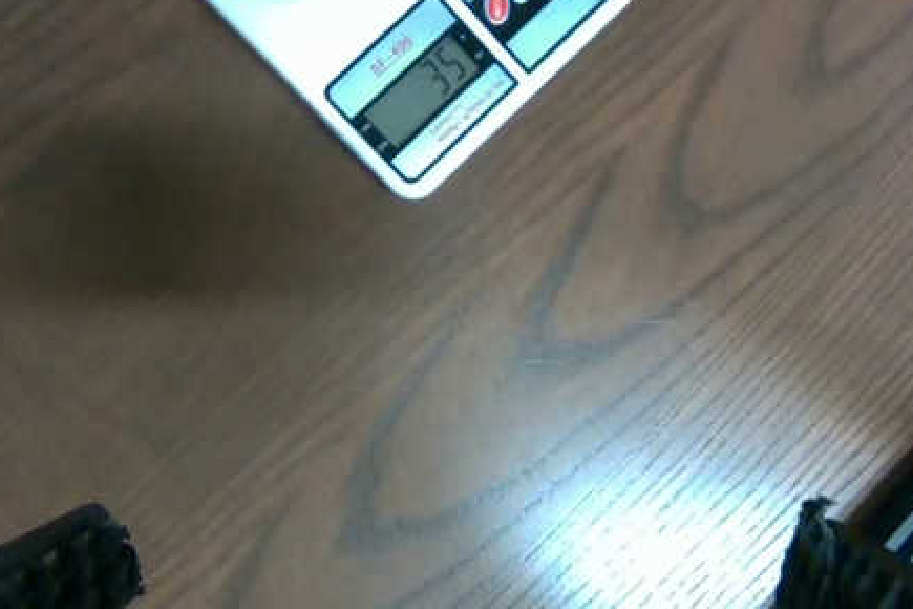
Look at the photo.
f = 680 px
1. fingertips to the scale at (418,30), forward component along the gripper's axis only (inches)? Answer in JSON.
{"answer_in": 9.9}
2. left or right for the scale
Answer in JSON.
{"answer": "left"}
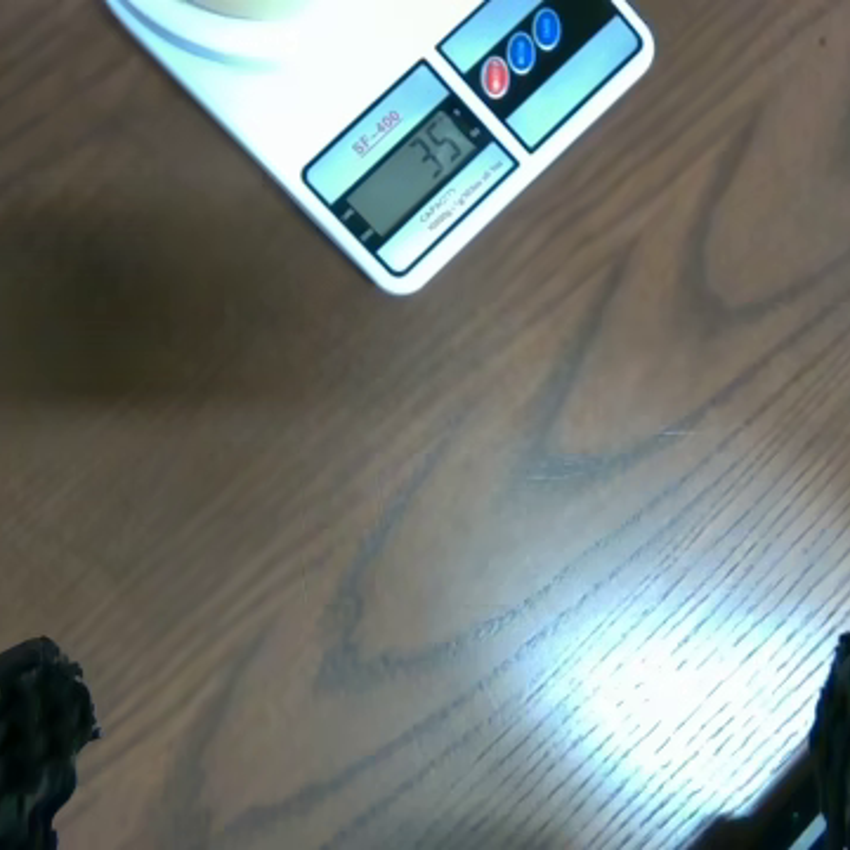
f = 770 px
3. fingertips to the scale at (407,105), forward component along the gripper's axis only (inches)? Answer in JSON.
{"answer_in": 9.8}
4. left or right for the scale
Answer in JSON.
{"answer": "left"}
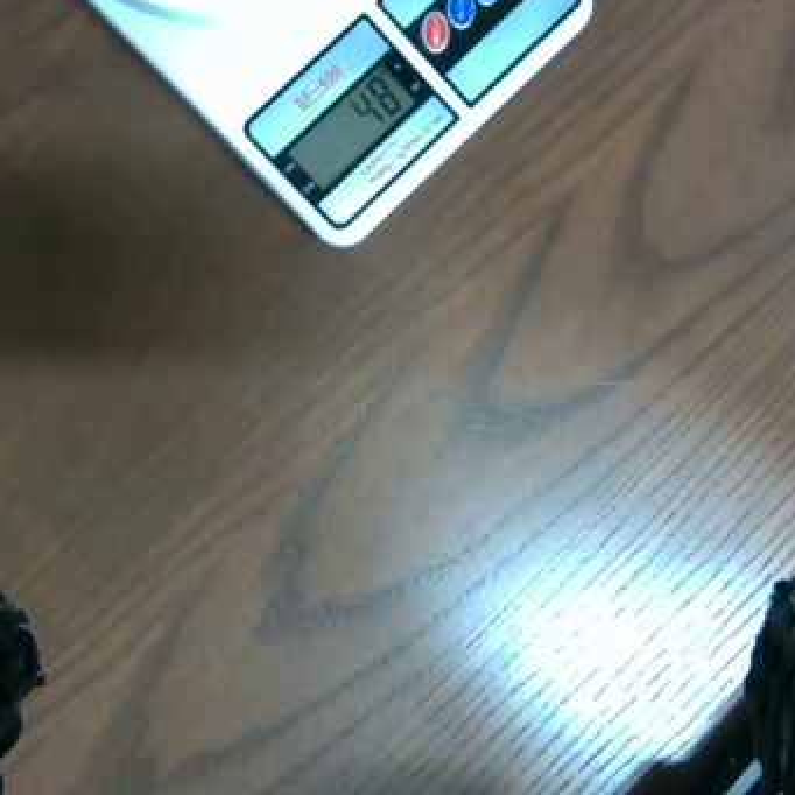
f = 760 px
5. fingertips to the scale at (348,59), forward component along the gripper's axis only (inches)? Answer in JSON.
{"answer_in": 9.9}
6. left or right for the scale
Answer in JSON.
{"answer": "left"}
